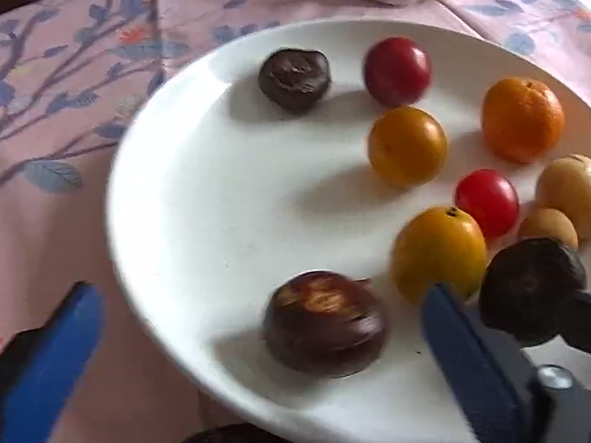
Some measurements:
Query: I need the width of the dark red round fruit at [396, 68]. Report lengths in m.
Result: Roughly 0.039 m
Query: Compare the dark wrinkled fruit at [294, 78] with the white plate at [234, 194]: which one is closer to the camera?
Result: The white plate
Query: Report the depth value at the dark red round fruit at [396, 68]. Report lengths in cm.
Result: Roughly 22.8 cm
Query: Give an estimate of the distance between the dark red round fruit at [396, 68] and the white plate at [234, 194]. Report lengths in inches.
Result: Roughly 4.4 in
